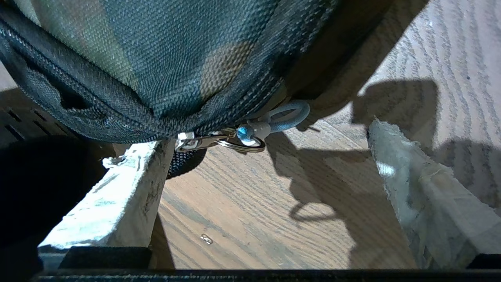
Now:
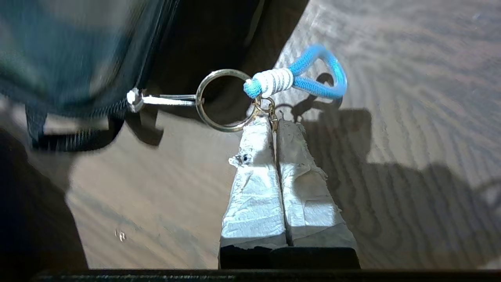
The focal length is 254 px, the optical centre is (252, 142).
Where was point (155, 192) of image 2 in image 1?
[245, 198]
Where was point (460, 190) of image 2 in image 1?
out of view
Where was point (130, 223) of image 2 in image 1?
[217, 228]
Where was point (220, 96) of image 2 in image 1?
[326, 89]
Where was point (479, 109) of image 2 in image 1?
out of view
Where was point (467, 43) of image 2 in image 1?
out of view
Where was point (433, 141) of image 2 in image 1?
out of view
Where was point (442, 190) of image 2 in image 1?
out of view
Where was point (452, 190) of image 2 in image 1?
out of view
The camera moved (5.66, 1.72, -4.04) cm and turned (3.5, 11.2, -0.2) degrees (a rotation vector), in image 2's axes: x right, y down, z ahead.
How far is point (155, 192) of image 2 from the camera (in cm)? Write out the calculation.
Match in image 1: (245, 198)
Lens distortion: small
With the camera's turn undone = (245, 198) rotated by (-3.5, -11.2, 0.2) degrees = (194, 216)
Disparity in x = 194 - 155 = 39 px
Pixels from centre = 194 - 252 = -58 px
Depth = (focal length * move right - pixels from centre * move ahead) / disparity = (254 * 5.66 - (-58) * (-4.04)) / 39 = (1437.64 - 234.32) / 39 = 1203.32 / 39 = 30.9 cm
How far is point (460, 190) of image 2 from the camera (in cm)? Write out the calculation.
Match in image 1: out of view, so can't triangulate
Depth ~ 26.4 cm
